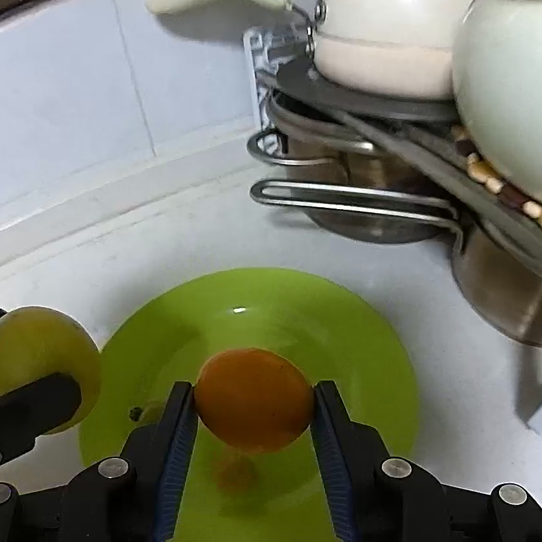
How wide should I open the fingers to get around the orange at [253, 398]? Around 1.3 inches across.
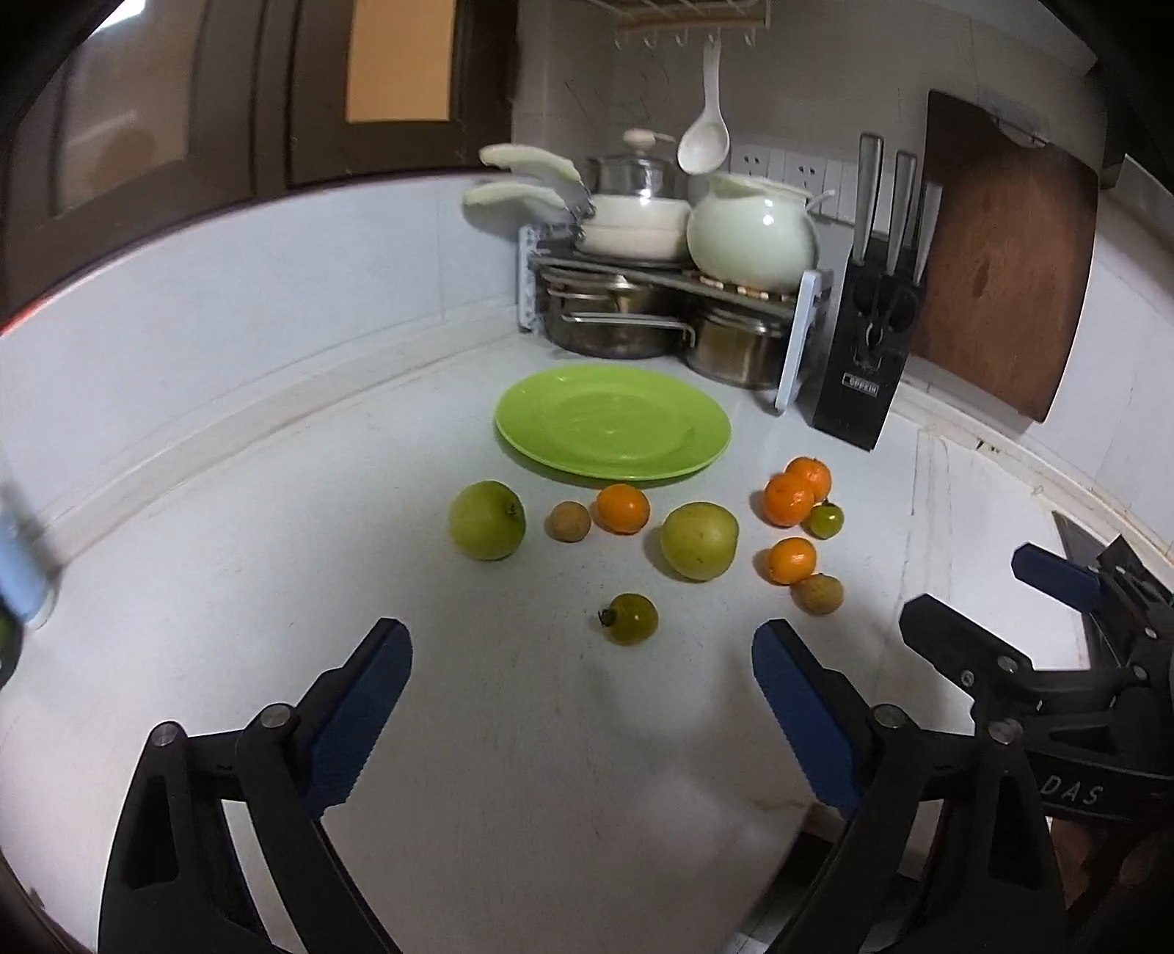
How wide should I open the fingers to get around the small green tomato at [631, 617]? Around 1.2 inches across.
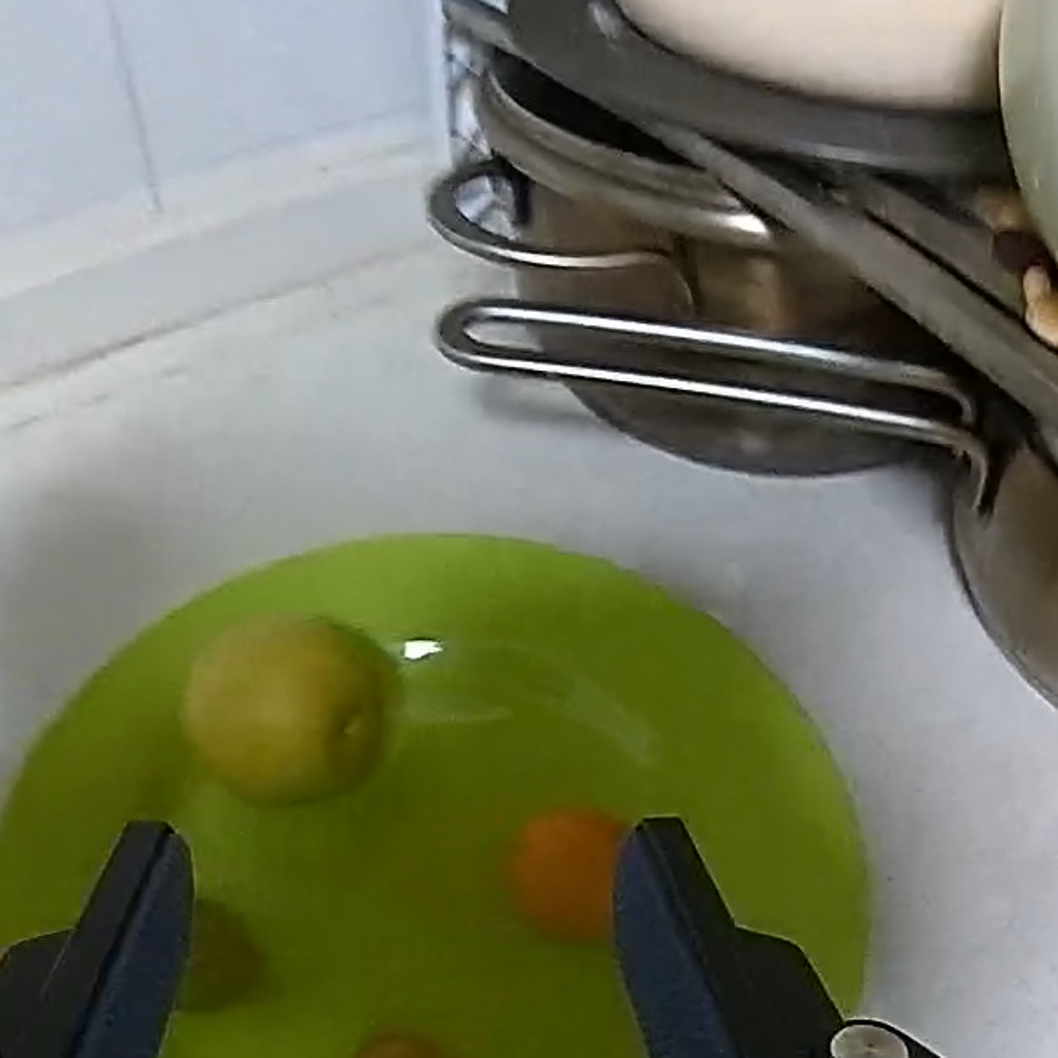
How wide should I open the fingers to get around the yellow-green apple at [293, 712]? Around 2.1 inches across.
